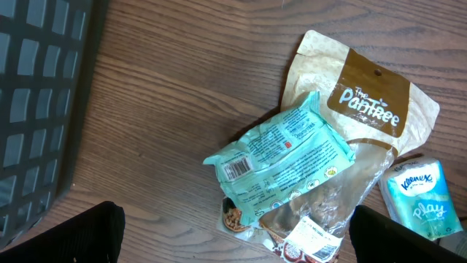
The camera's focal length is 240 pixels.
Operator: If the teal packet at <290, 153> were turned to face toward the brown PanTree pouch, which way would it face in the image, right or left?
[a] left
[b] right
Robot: [b] right
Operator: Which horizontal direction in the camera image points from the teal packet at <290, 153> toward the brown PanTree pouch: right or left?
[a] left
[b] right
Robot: [b] right
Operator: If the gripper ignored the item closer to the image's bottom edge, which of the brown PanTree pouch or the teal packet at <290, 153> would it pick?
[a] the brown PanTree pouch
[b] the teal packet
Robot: [a] the brown PanTree pouch
